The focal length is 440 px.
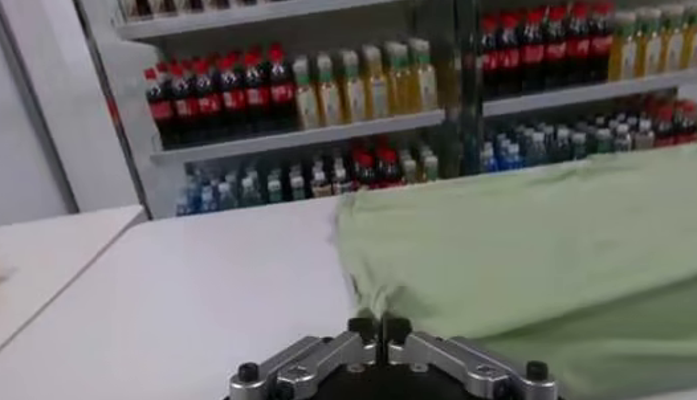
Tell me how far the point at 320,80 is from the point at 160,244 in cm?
88.7

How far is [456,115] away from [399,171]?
246mm

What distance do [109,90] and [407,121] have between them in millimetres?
808

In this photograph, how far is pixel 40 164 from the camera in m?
1.91

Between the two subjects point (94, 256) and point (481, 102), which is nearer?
point (94, 256)

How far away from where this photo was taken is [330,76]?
4.172ft

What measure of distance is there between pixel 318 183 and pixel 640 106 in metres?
1.11

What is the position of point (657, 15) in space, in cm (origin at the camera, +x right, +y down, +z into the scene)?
(89.6, -53.3, 127.1)

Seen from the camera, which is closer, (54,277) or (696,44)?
(54,277)

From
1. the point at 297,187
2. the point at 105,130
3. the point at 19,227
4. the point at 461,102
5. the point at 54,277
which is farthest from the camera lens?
the point at 105,130

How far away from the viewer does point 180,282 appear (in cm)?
40.1

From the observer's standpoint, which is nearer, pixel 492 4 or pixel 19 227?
pixel 19 227

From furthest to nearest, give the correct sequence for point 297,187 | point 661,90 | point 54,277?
1. point 661,90
2. point 297,187
3. point 54,277

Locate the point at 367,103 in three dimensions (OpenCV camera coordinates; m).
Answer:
(0.057, -0.281, 1.299)

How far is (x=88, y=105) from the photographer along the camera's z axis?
189.5cm

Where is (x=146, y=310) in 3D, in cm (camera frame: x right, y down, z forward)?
(-16.9, 9.3, 36.2)

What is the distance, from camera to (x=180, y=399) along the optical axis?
263mm

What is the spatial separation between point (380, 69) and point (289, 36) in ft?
1.37

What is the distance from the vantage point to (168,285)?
398 millimetres

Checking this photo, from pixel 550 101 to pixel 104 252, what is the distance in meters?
1.23

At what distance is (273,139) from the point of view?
1265 mm

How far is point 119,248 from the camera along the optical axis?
492mm

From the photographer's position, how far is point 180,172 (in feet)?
5.08
